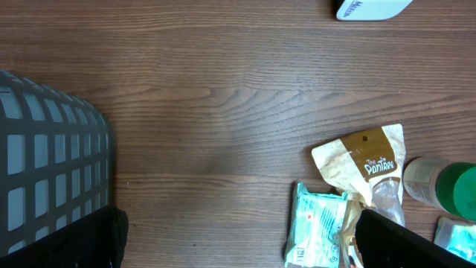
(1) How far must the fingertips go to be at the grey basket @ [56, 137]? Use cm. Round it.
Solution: 18
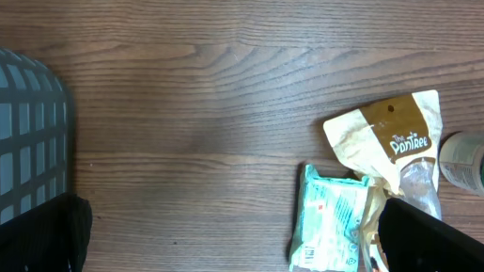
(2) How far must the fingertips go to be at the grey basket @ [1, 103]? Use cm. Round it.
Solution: 18
